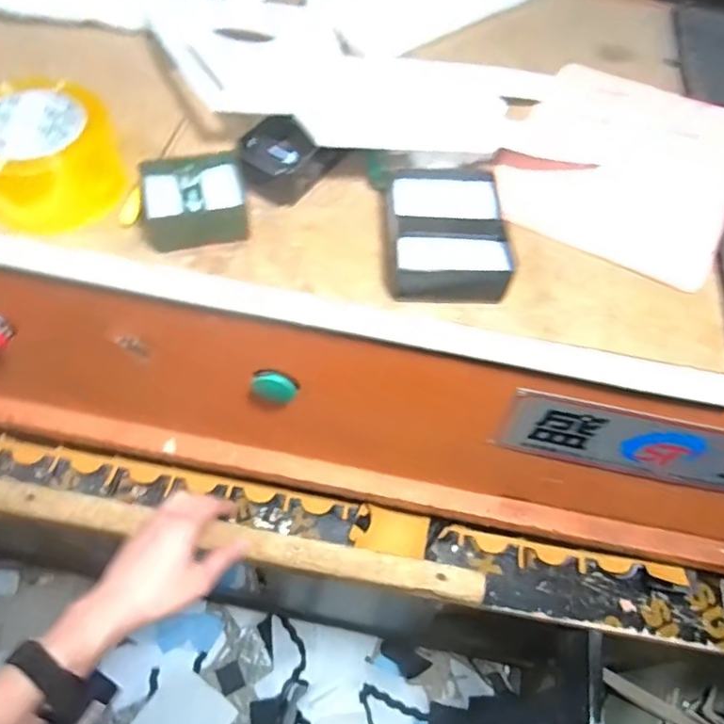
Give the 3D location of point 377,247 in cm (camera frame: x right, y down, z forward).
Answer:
(1.2, -9.1, 47.8)

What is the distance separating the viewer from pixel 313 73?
0.541 meters

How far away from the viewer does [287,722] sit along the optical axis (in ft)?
4.407

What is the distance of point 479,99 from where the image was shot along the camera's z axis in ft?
1.874

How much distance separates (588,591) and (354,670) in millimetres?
926

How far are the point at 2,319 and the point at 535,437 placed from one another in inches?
19.31

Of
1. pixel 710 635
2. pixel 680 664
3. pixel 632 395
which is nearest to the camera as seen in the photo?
pixel 632 395

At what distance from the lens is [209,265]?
45.3 centimetres

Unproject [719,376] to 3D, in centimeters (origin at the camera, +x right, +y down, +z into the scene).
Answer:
(25.8, 1.1, 42.6)

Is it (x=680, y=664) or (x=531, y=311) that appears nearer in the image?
(x=531, y=311)

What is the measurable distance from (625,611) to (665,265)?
0.410 metres

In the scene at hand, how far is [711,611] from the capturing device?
2.198ft

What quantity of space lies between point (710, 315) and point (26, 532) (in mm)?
1583

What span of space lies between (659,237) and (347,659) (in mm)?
1276

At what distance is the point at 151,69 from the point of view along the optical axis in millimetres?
581

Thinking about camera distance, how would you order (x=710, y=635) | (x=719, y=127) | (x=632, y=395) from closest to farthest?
(x=632, y=395) → (x=719, y=127) → (x=710, y=635)

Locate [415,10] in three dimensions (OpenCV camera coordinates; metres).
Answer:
(0.059, -0.387, 0.680)

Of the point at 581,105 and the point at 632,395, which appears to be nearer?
the point at 632,395

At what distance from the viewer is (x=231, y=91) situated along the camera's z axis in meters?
0.491

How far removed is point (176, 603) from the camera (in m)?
0.521

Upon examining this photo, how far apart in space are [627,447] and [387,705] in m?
1.147

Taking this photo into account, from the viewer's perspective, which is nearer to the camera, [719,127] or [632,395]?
[632,395]

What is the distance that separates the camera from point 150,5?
0.620 m
